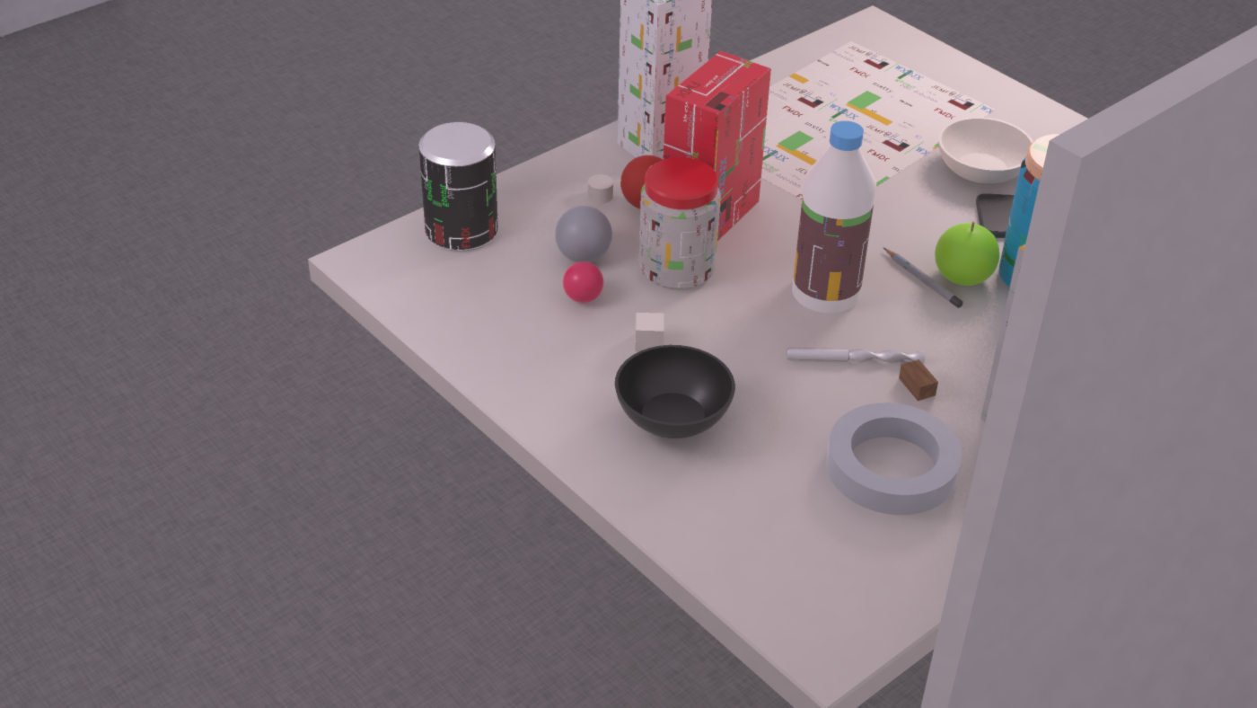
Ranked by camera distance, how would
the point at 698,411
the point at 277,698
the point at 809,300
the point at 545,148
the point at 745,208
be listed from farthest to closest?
the point at 545,148, the point at 277,698, the point at 745,208, the point at 809,300, the point at 698,411

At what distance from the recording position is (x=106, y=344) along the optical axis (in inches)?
96.60

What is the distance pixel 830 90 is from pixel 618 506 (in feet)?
2.332

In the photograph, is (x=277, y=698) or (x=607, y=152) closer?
(x=607, y=152)

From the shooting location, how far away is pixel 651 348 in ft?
4.839

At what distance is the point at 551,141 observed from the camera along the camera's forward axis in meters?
2.895

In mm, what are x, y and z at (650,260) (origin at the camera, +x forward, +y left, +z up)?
(1589, -21, 91)

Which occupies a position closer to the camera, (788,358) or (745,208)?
(788,358)

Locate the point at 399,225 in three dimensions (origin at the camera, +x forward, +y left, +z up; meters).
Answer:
(1.674, 0.235, 0.132)

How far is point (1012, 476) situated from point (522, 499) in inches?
52.61

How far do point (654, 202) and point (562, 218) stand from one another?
10.7cm

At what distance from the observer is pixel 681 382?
1.485 meters

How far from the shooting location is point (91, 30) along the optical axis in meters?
3.150

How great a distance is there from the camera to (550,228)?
167.6 centimetres

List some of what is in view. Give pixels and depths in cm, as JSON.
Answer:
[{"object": "jar", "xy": [679, 223], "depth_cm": 154.6}, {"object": "bowl", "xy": [983, 149], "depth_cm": 179.3}]

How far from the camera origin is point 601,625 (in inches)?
81.35

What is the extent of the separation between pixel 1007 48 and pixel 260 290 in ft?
5.026

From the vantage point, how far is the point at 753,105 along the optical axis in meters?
1.612
